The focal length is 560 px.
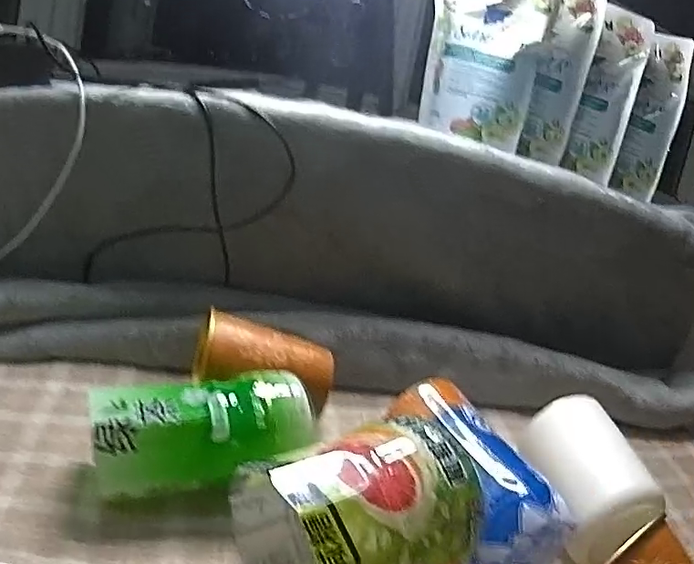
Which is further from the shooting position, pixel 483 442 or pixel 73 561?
pixel 483 442

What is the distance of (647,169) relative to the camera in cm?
57.9

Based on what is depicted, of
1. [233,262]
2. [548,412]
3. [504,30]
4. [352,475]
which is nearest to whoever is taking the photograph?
[352,475]

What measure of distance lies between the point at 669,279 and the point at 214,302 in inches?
16.91

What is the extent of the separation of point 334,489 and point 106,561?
120 millimetres

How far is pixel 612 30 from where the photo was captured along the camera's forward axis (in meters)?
0.536

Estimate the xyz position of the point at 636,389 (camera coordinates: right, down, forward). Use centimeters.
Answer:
(26.9, 8.4, 46.3)

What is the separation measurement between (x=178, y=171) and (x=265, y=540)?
0.872 ft

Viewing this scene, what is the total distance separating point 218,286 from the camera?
1.363 feet

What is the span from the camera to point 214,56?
1.081 m

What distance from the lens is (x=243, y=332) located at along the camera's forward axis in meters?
0.334

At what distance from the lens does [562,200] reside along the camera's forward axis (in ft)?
1.463

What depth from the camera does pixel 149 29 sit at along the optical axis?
1029 millimetres

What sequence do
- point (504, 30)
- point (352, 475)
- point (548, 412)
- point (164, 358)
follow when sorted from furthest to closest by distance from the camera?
point (504, 30) > point (164, 358) > point (548, 412) > point (352, 475)

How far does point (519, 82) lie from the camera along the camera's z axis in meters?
0.513

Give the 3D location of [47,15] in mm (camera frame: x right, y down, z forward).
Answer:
(-537, -554, 893)

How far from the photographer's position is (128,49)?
3.394 ft

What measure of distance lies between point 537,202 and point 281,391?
0.913ft

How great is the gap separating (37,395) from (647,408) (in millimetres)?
504

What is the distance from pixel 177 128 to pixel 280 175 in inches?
3.14

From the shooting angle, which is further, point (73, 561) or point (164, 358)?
point (164, 358)

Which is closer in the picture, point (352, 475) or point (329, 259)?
point (352, 475)

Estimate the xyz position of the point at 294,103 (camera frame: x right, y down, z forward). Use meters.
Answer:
(-0.036, -0.137, 0.413)
